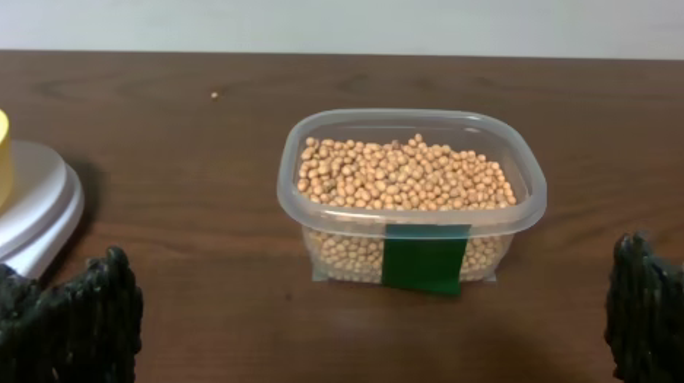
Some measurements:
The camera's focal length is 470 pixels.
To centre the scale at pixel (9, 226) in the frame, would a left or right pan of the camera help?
left
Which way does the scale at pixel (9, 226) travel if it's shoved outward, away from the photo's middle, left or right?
left
